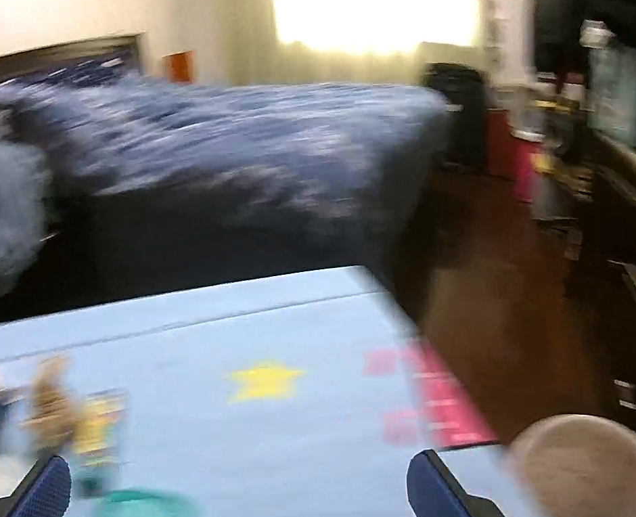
Query: depth of pixel (277, 296)
A rough figure will do.
Result: 39 centimeters
Query: From the camera, how far is pixel (524, 398)? A rough figure will do.
Result: 93 centimeters
Query: Tell me the distance between the camera and pixel (227, 122). A rough figure will do.
Result: 86 centimeters
Query: depth of pixel (380, 68)
A rough figure will do.
Result: 286 centimeters
Query: Which lies at the greater depth: pixel (283, 65) or pixel (494, 97)?
Result: Pixel (283, 65)
Query: Looking at this photo, what's the depth of pixel (307, 210)? A rough figure will do.
Result: 59 centimeters
Query: How far are pixel (277, 296) and pixel (380, 68) from each other? A rough figure will do.
Result: 292 centimeters
Query: Quick check: how far is pixel (524, 398) from pixel (494, 97)? A rough figure will do.
Result: 233 centimeters
